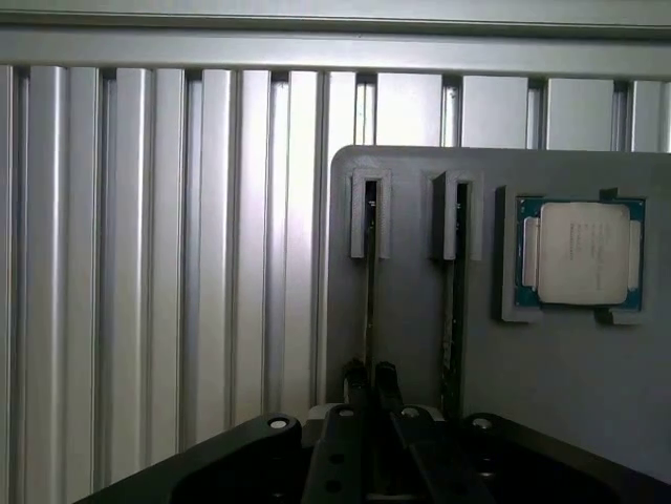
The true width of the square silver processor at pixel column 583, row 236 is 4 centimetres.
